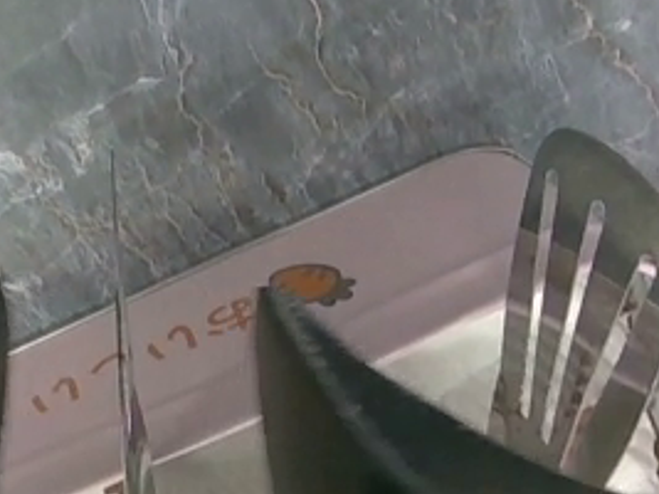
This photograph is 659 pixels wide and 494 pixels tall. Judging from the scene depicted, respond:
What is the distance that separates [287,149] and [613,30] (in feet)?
0.259

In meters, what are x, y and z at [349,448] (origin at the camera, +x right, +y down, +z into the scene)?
(0.001, 0.018, 0.092)

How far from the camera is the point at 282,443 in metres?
0.129

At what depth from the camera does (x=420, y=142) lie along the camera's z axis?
23.1 cm

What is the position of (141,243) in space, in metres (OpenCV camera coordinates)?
(-0.044, -0.001, 0.222)

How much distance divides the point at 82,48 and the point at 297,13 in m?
0.047

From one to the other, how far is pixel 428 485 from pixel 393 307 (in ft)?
0.364

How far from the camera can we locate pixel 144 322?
21.6 cm

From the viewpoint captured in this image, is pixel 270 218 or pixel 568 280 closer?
pixel 568 280

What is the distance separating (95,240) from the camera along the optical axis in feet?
0.715

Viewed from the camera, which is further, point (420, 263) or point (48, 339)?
point (48, 339)

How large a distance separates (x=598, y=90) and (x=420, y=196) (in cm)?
5.2

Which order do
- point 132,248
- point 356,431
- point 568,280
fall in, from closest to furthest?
point 356,431
point 568,280
point 132,248

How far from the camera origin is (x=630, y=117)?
0.801ft

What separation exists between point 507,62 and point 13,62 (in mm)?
111

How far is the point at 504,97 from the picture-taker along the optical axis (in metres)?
0.232

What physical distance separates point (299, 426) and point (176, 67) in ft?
0.366

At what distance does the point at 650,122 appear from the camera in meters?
0.246

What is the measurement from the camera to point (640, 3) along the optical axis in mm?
231

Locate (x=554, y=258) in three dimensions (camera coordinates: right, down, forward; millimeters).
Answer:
(39, 2, 185)

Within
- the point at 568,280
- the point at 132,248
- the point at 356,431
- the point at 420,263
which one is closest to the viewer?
the point at 356,431

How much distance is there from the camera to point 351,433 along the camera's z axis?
0.308ft
